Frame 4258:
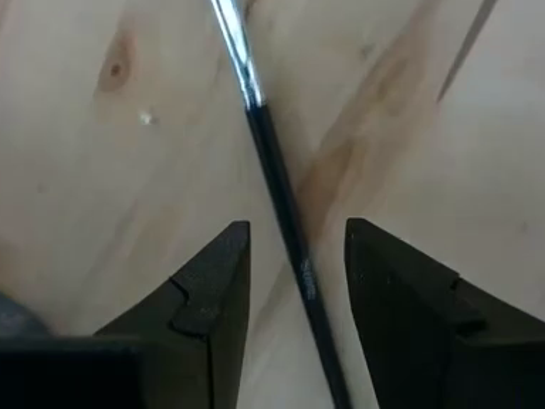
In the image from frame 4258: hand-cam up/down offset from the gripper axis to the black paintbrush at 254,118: 2.3 centimetres up.
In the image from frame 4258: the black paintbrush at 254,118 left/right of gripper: Left.
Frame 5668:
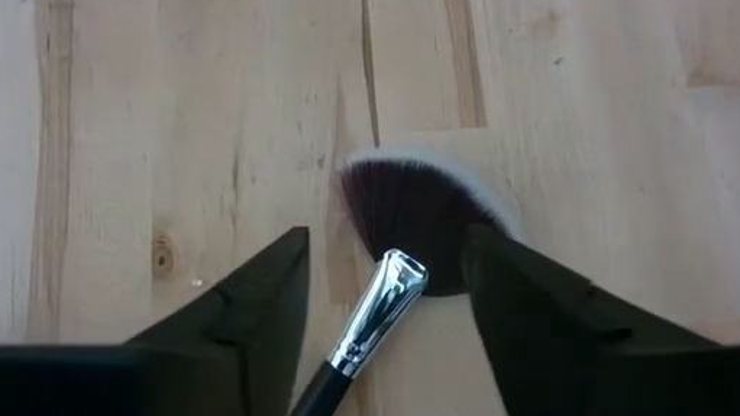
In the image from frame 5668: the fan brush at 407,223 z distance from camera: 17.3 centimetres.
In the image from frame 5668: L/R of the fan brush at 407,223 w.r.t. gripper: Right.
